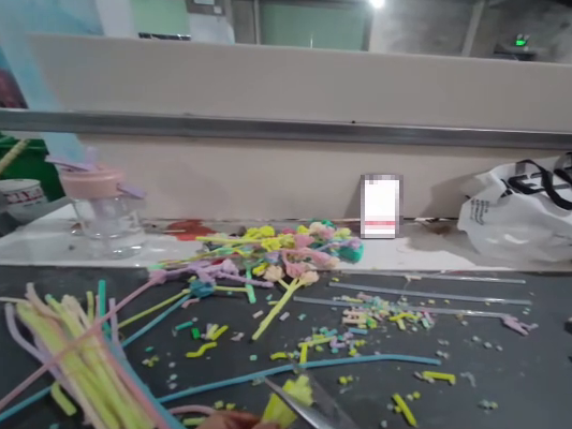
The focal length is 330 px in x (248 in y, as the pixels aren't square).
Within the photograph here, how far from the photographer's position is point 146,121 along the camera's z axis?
0.59 m

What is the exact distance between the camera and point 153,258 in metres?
0.61

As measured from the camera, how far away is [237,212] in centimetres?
75.2

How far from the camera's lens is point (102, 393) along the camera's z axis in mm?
320

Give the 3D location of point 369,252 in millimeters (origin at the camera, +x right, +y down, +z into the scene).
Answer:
(159, 96, 601)

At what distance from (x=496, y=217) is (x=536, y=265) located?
0.13m

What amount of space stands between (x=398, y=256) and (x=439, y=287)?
117 mm

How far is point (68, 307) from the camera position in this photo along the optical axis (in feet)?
1.53

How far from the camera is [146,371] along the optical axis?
36.3 cm

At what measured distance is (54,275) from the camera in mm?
571

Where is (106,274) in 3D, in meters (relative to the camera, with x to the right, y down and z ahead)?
(-0.278, 0.130, 0.571)

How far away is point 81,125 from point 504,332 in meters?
0.74

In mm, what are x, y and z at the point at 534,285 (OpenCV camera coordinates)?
(409, 155, 486)

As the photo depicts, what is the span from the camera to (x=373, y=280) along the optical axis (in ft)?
1.68

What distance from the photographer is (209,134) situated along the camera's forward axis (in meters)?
0.60
